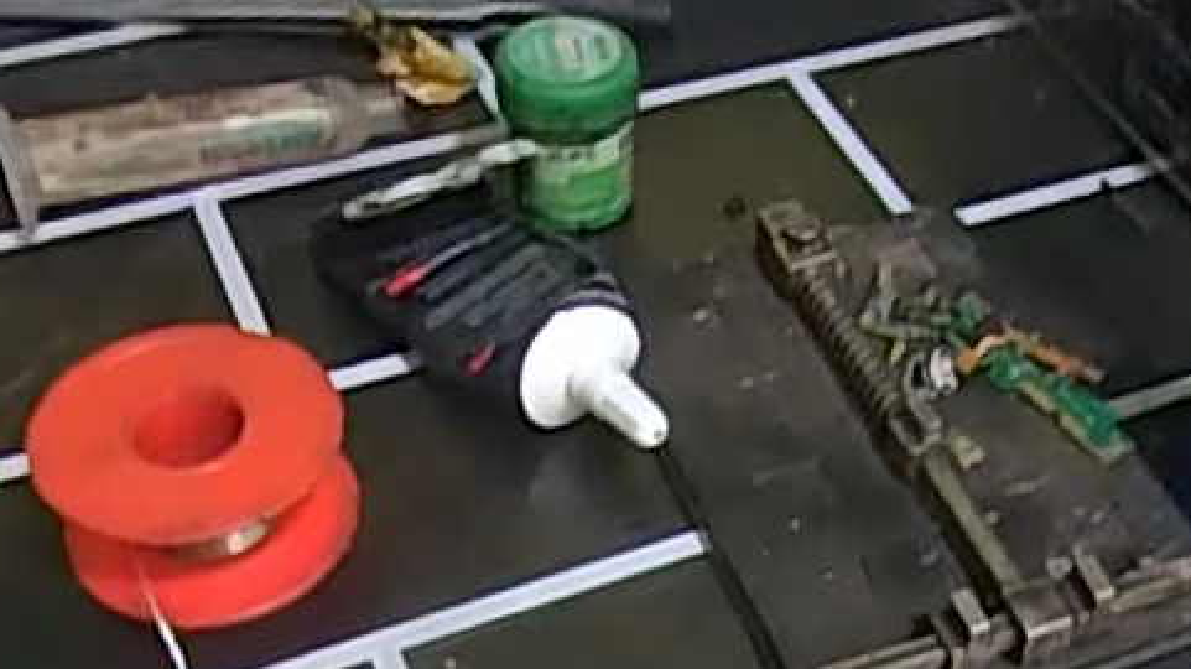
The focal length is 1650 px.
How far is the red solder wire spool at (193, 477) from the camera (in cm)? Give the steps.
Endpoints: (30, 477), (357, 477)
Physical size ~ 6.1 cm
Size in pixels = 357 - 30 = 327 px
Distance from the camera = focal length * physical size / size in pixels = 1650 * 6.1 / 327 = 30.8 cm
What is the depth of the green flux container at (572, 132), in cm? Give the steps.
Endpoints: (555, 14), (592, 235)
Physical size ~ 5.0 cm
Size in pixels = sqrt((592 - 555)**2 + (235 - 14)**2) = 224 px
Distance from the camera = focal length * physical size / size in pixels = 1650 * 5.0 / 224 = 36.8 cm
